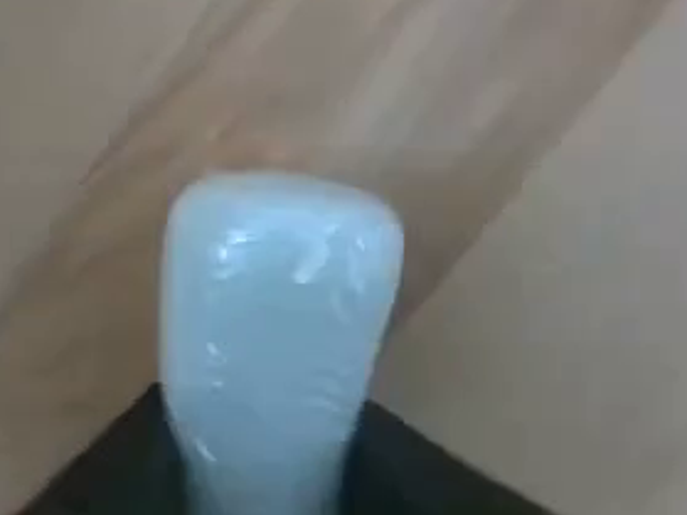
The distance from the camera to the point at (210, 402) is 8.3 centimeters.
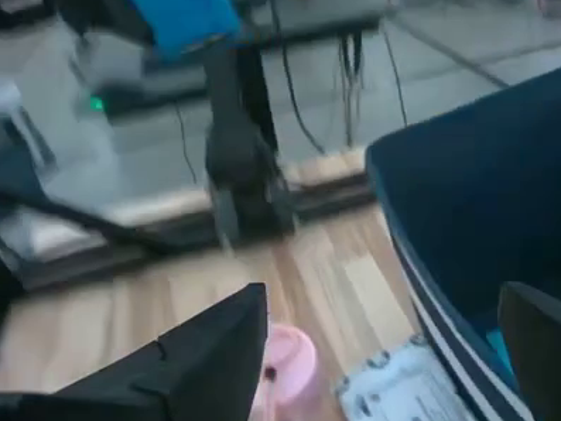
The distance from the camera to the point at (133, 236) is 66.8 centimeters.
